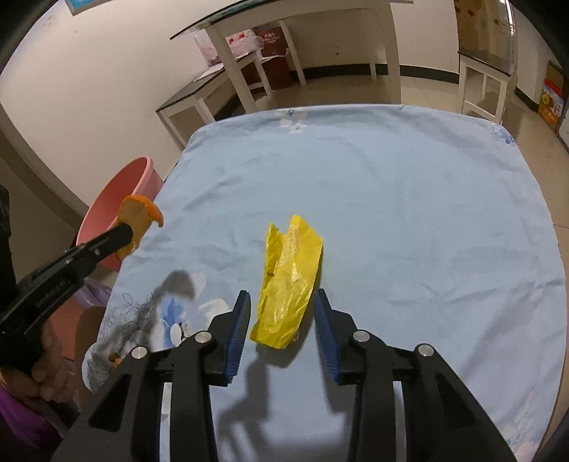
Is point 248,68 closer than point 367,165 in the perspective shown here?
No

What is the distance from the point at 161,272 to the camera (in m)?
0.21

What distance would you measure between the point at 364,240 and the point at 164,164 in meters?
1.24

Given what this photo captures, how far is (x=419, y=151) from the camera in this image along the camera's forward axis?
7.34 inches

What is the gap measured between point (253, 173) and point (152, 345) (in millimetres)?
213

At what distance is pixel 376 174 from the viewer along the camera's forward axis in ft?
0.61

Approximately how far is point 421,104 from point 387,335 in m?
1.53

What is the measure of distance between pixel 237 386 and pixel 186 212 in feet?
0.64

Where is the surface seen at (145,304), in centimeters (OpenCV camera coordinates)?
(-14.7, 6.8, 19.5)

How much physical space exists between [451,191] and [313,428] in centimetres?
21.9

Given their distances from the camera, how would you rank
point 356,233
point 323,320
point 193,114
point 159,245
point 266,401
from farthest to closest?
point 193,114, point 159,245, point 356,233, point 266,401, point 323,320

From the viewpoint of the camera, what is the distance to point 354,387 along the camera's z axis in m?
0.11

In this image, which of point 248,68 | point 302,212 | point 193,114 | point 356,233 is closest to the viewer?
point 356,233

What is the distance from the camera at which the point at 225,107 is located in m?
1.48

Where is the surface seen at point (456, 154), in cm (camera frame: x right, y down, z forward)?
(19.0, -9.5, 17.0)

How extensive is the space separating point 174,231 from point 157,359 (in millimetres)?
192

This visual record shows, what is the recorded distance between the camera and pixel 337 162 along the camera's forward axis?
0.21m

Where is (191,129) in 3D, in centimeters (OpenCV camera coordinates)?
(-59.5, -71.6, 119.1)

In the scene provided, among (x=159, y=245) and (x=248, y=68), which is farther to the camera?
(x=248, y=68)

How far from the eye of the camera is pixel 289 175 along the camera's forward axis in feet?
0.72

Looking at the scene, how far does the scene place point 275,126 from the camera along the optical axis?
0.883 ft

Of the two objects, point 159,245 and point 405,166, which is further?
point 159,245

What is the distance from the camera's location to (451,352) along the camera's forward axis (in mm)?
97
